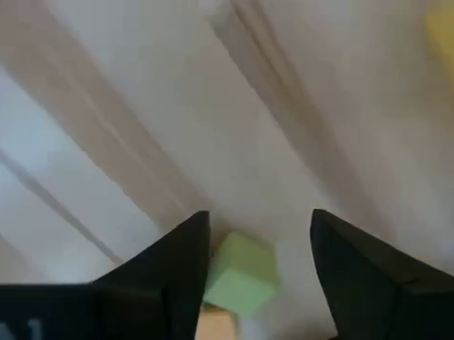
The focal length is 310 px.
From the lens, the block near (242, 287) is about 0.157 meters away.
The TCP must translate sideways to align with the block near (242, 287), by 0.006 meters to the left.
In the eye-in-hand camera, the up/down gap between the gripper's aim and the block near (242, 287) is 0.055 meters down.
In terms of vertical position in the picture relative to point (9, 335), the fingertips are further up.
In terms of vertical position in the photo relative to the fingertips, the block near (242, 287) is further down.
